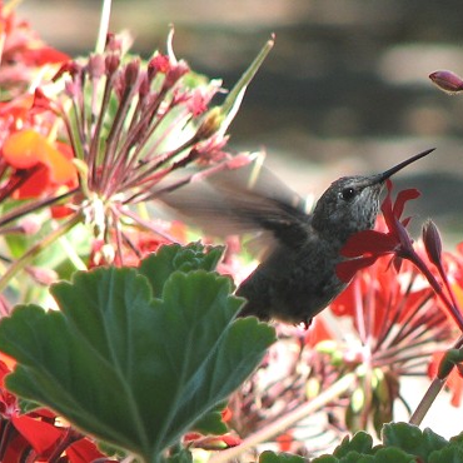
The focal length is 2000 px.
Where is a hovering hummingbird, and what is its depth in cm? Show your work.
Pixel: (298, 242)
Edge pixels: (238, 289), (433, 149)
Span in pixels = √((433 − 238)² + (289 − 149)²) = 240 px
Physical span ≈ 9.4 cm
Depth = focal length × physical span / span in pixels = 2000 × 9.4 / 240 = 78.3 cm
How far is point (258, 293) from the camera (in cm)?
76.9
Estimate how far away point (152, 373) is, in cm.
51.6
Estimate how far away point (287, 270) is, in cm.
78.0
